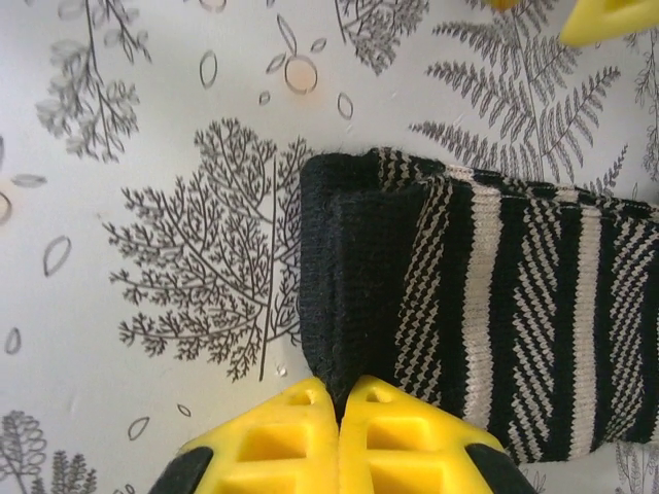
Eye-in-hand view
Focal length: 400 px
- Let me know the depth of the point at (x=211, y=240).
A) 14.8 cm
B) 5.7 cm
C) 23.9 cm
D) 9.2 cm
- D
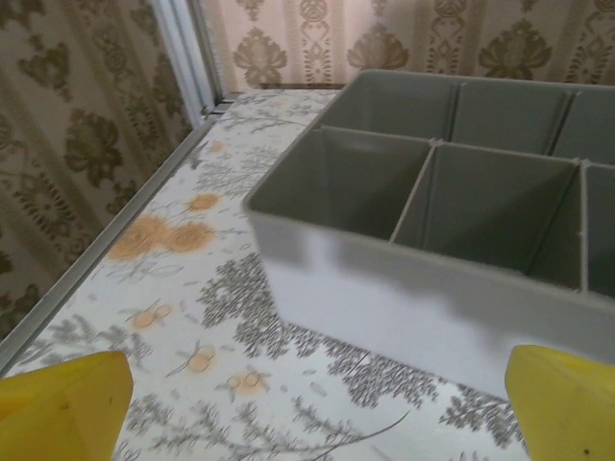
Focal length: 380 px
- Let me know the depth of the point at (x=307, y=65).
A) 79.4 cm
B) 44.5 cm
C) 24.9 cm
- B
